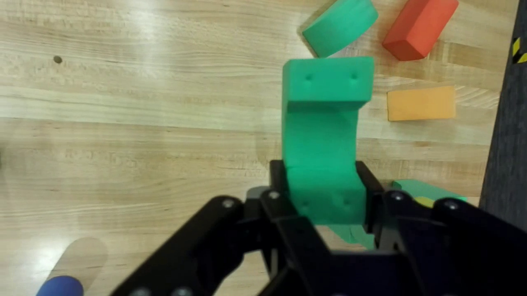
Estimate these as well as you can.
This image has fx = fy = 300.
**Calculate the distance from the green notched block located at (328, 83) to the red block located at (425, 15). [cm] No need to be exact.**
That's roughly 26cm.

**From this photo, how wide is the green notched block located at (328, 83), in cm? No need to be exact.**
Around 4cm, I'd say.

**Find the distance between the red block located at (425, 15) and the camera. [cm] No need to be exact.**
Its depth is about 33cm.

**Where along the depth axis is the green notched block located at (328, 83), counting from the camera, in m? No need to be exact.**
That's 0.14m.

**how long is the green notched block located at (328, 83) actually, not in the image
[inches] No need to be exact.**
Approximately 3in.

